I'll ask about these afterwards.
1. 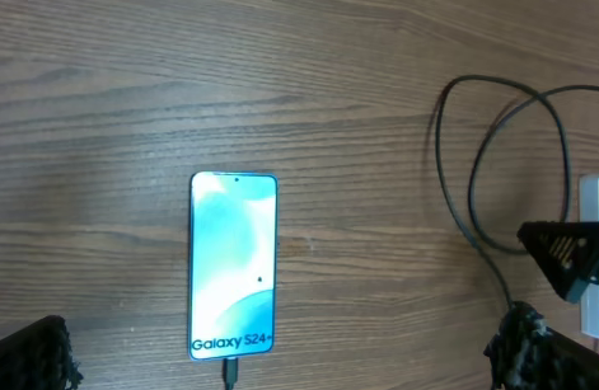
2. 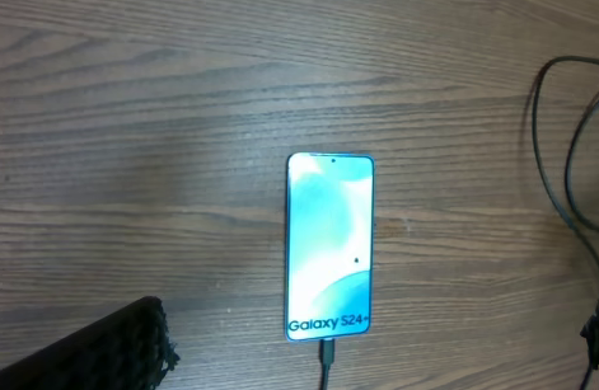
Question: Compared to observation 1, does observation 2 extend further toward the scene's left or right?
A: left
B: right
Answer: A: left

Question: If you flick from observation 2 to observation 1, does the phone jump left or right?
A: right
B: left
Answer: B: left

